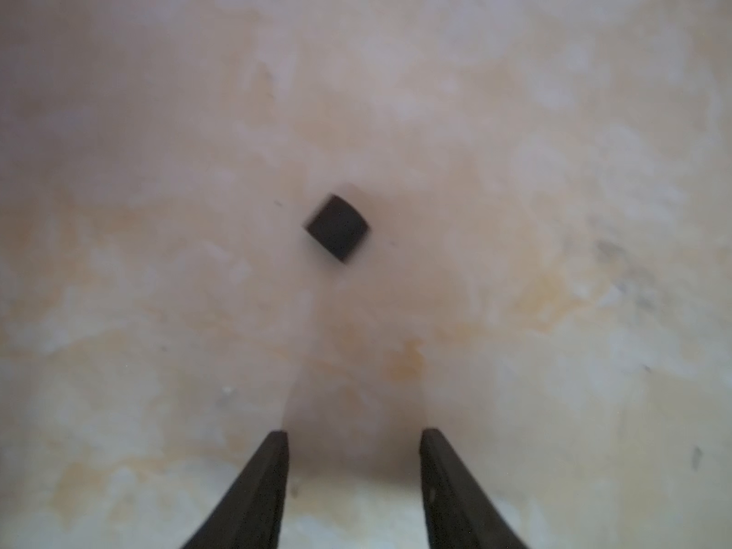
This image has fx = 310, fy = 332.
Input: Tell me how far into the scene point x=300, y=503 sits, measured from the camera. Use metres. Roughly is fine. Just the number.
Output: 0.10
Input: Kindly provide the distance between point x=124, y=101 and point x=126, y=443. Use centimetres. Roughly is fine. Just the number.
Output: 11
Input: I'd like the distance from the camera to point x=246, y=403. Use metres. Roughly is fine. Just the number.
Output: 0.10
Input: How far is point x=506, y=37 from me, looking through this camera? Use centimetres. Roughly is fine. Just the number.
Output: 11
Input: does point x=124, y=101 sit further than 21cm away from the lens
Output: no
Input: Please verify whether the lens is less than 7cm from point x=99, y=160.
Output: no
